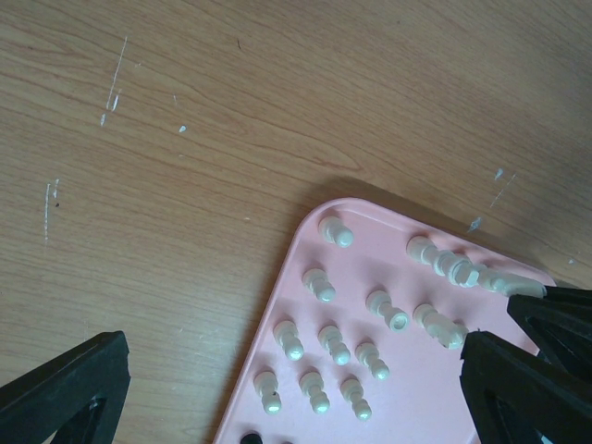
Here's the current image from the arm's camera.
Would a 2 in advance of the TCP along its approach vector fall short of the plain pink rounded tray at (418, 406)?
Yes

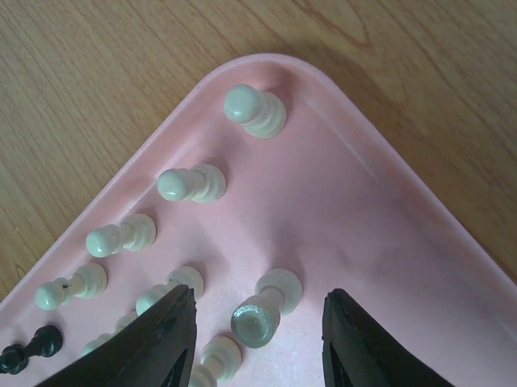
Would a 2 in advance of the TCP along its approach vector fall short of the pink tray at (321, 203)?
No

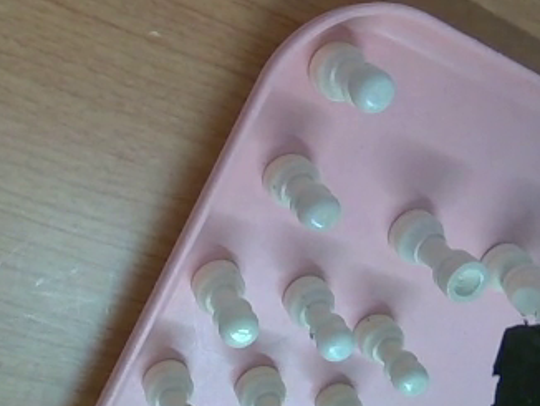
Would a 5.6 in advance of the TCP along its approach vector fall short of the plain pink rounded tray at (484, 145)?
No

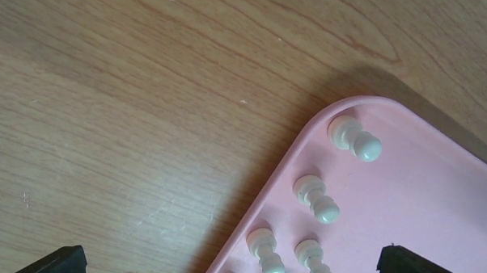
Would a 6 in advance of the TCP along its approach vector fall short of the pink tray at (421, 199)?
No

